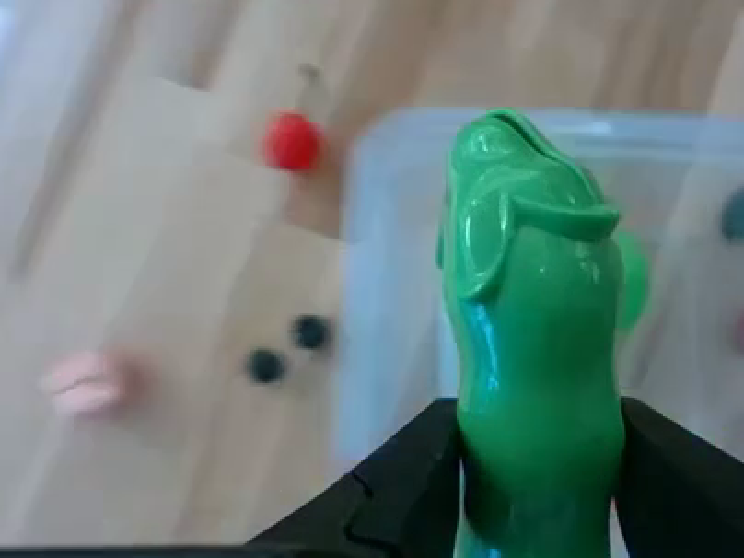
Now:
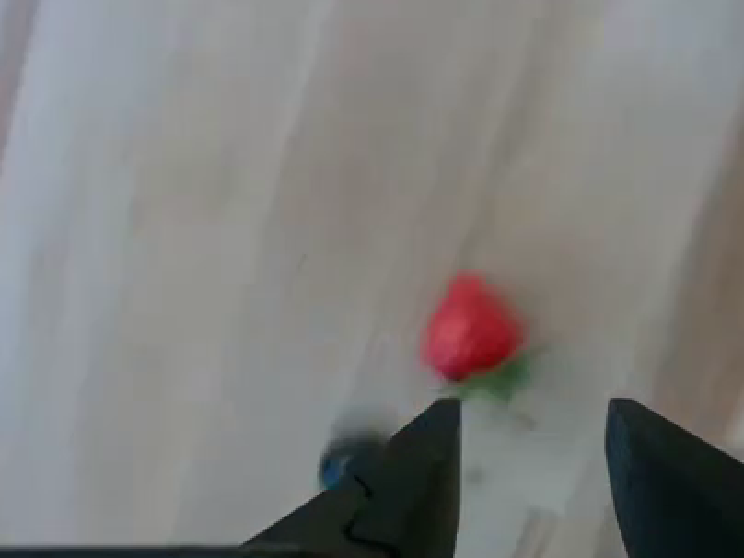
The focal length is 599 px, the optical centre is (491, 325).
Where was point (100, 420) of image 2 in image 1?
out of view
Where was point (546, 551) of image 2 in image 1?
out of view
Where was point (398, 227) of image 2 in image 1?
out of view
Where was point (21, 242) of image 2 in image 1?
out of view
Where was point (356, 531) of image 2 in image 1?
on the gripper
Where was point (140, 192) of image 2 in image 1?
out of view
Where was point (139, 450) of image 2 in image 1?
out of view
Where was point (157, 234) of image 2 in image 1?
out of view
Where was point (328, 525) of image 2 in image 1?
on the gripper
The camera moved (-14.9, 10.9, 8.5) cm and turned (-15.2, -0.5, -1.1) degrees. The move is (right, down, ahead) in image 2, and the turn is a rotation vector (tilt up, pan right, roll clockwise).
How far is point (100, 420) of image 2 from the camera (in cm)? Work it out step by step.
Match in image 1: out of view, so can't triangulate
Estimated depth ~ 20.9 cm
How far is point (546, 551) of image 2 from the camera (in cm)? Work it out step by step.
Match in image 1: out of view, so can't triangulate
Estimated depth ~ 21.9 cm
